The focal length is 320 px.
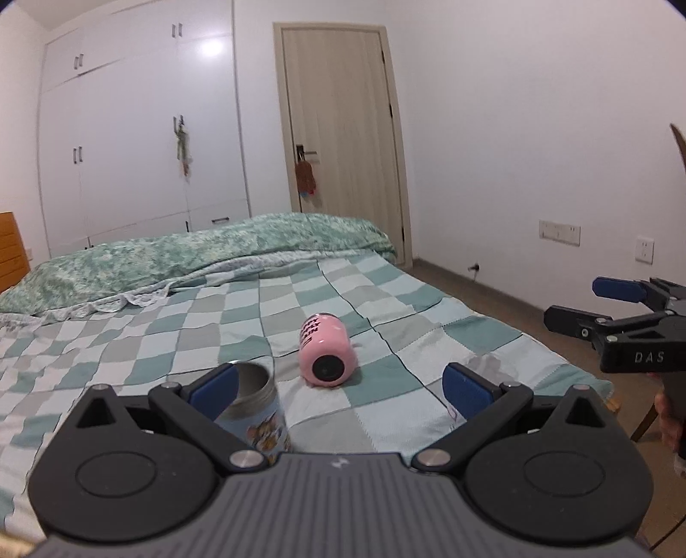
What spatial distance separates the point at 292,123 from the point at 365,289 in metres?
1.780

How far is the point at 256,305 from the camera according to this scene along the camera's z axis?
0.807 metres

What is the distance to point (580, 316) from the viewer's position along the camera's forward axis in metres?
0.162

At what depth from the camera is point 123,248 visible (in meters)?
1.113

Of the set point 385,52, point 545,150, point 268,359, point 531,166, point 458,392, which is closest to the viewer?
point 458,392

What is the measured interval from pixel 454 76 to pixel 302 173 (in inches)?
48.89

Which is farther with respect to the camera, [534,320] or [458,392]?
[534,320]

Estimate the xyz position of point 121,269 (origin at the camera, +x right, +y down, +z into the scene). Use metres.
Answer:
(-0.858, -0.070, 1.025)

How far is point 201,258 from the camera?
40.65 inches

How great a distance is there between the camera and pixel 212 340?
2.065ft

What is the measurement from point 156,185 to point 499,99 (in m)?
2.223

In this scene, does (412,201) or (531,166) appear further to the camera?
(412,201)

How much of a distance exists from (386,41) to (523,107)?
149.2 centimetres

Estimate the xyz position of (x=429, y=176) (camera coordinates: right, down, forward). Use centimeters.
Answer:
(62.7, -81.1, 217.5)

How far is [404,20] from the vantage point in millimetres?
1796

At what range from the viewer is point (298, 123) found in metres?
2.071

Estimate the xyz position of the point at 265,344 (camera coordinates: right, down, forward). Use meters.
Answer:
(-0.149, 0.109, 0.598)

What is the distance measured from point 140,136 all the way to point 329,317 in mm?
2177

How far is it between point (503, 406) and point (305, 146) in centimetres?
233.0

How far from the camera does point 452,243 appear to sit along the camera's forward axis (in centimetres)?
211.3

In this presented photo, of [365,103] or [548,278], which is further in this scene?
[365,103]

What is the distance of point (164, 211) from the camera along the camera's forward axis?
1.954 metres

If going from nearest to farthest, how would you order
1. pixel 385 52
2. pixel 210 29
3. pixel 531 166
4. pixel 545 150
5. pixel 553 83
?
pixel 553 83 → pixel 545 150 → pixel 531 166 → pixel 210 29 → pixel 385 52
